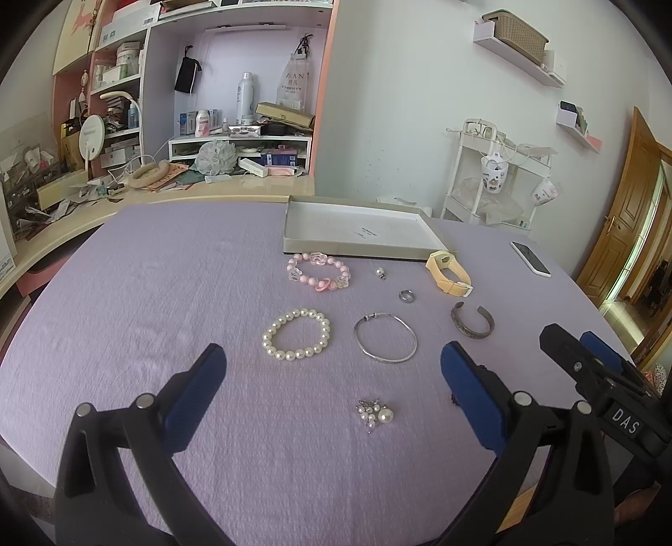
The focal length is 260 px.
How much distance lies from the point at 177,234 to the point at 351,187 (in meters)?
0.803

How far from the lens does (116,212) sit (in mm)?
468

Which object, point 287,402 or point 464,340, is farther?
point 464,340

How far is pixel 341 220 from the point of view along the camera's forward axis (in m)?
0.507

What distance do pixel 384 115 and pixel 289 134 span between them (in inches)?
16.18

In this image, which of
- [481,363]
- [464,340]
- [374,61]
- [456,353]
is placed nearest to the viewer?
[456,353]

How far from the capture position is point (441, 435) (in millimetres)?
188

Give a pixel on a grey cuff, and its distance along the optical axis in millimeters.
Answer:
(471, 324), 313 millimeters

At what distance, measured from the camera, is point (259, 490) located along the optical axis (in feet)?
0.443

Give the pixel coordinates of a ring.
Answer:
(406,295)

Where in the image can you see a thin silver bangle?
(385,342)

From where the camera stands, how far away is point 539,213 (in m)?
1.163

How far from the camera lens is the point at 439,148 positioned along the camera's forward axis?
37.43 inches

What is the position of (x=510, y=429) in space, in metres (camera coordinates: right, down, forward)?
(0.052, 0.046, 0.053)

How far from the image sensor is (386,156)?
0.976m

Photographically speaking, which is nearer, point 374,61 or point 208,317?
point 208,317

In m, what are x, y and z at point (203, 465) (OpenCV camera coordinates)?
(-0.102, 0.148, 0.140)

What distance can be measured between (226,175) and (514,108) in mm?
1277

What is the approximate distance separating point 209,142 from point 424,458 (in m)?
0.864

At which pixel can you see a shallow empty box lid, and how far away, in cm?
(357, 233), 46.8 cm

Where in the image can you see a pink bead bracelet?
(318, 271)

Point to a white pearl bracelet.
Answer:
(296, 334)

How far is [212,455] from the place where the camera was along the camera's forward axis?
149 mm
